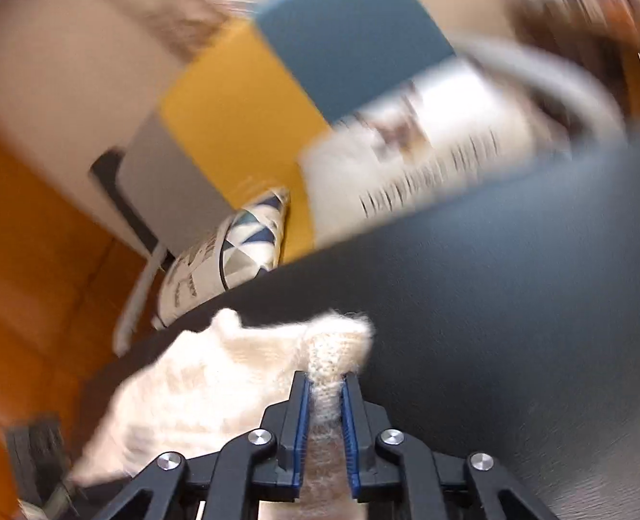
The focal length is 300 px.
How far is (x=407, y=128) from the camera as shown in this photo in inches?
19.50

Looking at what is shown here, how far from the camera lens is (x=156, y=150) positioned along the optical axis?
81.0 centimetres

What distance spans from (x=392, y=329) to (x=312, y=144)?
23.27 inches

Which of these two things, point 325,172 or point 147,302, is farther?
point 147,302

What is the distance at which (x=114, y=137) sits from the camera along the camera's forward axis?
978mm

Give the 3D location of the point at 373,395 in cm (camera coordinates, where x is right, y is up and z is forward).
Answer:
(3.2, -8.0, 16.1)

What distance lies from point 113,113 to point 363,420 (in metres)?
1.375

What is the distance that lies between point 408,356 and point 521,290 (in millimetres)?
80

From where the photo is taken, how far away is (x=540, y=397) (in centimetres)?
10.2

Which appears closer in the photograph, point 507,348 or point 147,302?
point 507,348

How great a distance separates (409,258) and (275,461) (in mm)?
176

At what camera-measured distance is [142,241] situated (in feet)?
3.648

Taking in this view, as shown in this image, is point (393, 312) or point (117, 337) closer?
point (393, 312)

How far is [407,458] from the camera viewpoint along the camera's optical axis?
63mm

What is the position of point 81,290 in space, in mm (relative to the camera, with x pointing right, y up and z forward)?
(-1166, -103, 1103)

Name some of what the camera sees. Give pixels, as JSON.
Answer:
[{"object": "sweater", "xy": [330, 349]}]

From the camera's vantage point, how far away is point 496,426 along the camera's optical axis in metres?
0.108

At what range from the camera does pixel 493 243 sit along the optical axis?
0.176 m
